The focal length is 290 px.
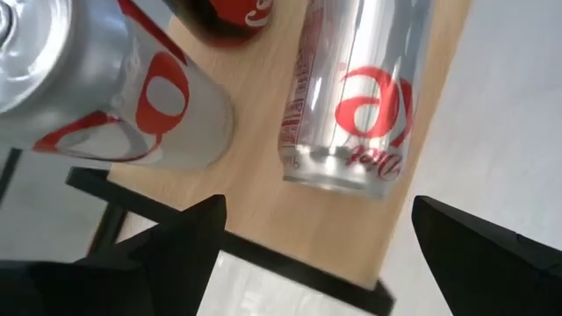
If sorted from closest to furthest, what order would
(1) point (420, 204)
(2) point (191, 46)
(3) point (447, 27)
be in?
(1) point (420, 204)
(3) point (447, 27)
(2) point (191, 46)

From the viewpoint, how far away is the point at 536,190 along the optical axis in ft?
0.962

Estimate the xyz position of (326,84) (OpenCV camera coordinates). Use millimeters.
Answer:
(18, -32, 120)

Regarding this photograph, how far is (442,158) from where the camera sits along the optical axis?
0.310m

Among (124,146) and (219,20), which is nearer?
(124,146)

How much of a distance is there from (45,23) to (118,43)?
0.053 ft

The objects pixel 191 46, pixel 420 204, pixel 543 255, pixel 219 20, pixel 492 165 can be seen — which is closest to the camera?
pixel 543 255

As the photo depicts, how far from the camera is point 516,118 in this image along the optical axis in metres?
0.303

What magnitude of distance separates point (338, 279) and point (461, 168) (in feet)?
0.726

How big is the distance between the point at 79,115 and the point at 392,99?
0.108 meters

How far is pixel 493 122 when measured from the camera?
1.004 ft

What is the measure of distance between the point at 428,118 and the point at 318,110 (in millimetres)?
91

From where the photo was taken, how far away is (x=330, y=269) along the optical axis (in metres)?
0.171

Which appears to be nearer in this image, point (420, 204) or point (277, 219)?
point (420, 204)

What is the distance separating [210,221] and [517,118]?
0.354 m

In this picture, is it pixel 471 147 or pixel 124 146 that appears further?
pixel 471 147

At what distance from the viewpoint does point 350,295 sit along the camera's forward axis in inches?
6.47

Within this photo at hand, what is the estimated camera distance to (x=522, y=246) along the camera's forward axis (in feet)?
0.215

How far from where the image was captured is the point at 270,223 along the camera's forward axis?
0.179 m

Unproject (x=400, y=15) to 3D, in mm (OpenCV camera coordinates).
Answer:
(48, -60, 116)

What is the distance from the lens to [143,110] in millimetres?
98

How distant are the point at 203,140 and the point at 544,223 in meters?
0.349

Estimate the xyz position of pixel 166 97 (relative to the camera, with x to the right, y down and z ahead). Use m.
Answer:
(-0.044, -0.024, 0.106)
